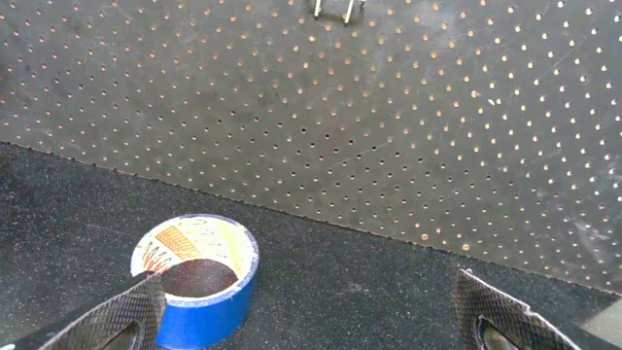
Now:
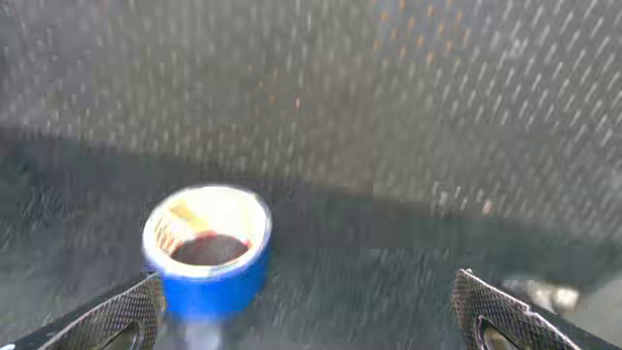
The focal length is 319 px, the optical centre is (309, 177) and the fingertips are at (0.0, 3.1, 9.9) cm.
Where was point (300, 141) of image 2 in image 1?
[289, 174]
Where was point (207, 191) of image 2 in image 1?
[196, 218]
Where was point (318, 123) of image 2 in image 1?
[307, 159]
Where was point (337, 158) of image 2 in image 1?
[324, 193]
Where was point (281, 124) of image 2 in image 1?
[271, 158]
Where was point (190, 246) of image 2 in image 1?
[177, 276]
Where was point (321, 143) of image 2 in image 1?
[308, 177]
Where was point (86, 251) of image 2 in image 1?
[70, 274]
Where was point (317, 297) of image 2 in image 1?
[299, 331]
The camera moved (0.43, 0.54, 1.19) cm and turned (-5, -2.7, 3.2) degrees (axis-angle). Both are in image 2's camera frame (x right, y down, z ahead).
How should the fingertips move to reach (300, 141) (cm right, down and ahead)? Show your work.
In image 1: (289, 174)
Lens distortion: small
Corrected for the turn = (289, 174) rotated by (5, 2.7, -3.2) degrees = (303, 147)
Parallax in y = 147 − 141 = 6 px, too small to triangulate
Estimated depth ≈ 34.9 cm
Right of the camera = (x − centre x) × depth / focal length = (300 − 309) × 34.9 / 319 = -1.0 cm
Down from the camera = (y − centre y) × depth / focal length = (141 − 177) × 34.9 / 319 = -3.9 cm
From the fingertips = (right, down, depth) − fingertips = (-1.0, -3.9, 34.9) − (0.0, 3.1, 9.9) = (-1.0, -7.0, 25.0) cm
Would closing now pinch that exact spot? no
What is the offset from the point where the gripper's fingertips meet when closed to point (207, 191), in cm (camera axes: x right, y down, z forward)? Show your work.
In image 1: (196, 218)
Lens distortion: small
Corrected for the turn = (196, 218) rotated by (5, 2.7, -3.2) degrees = (215, 195)
Parallax in x = 215 − 207 = 8 px, too small to triangulate
Estimated depth ≈ 25.5 cm
Right of the camera = (x − centre x) × depth / focal length = (207 − 309) × 25.5 / 319 = -8.2 cm
Down from the camera = (y − centre y) × depth / focal length = (191 − 177) × 25.5 / 319 = 1.1 cm
From the fingertips = (right, down, depth) − fingertips = (-8.2, 1.1, 25.5) − (0.0, 3.1, 9.9) = (-8.2, -2.0, 15.6) cm
Would closing now pinch that exact spot? no
